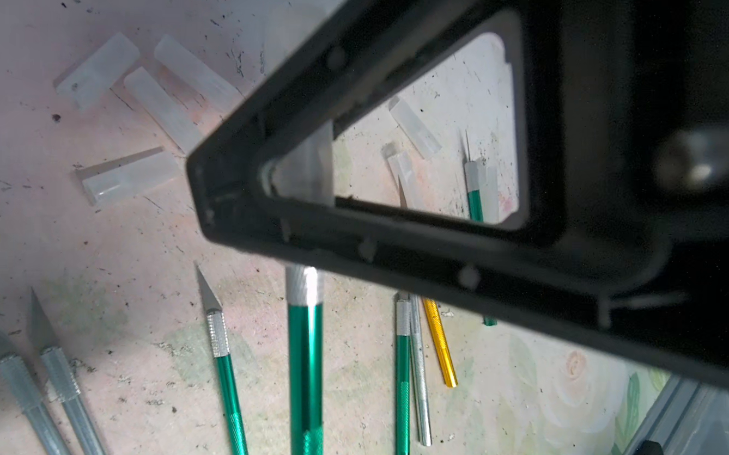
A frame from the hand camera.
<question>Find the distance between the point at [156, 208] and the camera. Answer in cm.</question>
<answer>16</answer>
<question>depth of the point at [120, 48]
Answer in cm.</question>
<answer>16</answer>
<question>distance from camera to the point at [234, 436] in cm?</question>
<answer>16</answer>
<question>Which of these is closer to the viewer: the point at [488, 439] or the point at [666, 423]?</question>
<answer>point at [488, 439]</answer>
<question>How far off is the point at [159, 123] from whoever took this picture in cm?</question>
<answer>17</answer>
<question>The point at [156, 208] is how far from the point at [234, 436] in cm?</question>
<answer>11</answer>
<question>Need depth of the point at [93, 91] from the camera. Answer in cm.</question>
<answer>15</answer>
